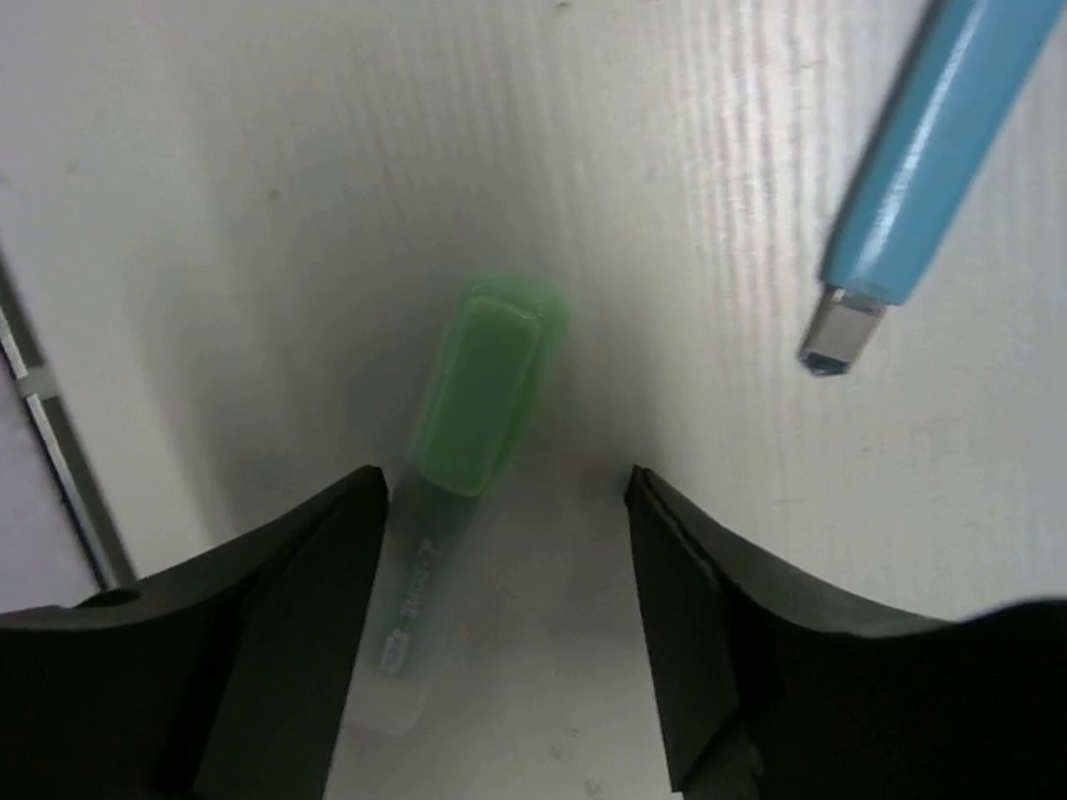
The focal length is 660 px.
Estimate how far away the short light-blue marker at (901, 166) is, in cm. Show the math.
Real size ≈ 2.0 cm
Edges: (866, 148), (962, 198)
Size in the image = √((962 - 866)² + (198 - 148)²) = 108 px
Depth = focal length × real size / size in the image = 660 × 2.0 / 108 = 12.2 cm
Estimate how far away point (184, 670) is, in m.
0.062
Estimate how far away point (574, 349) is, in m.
0.141
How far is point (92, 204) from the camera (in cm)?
14.0
